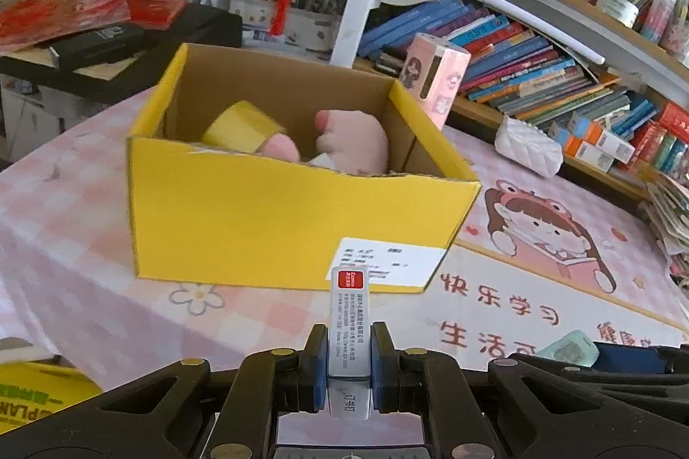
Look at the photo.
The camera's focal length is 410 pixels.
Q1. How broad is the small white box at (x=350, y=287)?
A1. 1.3 centimeters

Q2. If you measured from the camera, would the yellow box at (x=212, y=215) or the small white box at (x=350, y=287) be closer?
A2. The small white box

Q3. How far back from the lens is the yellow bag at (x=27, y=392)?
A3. 69.1 centimeters

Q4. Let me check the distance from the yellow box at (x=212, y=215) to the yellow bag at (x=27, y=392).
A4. 89.8 centimeters

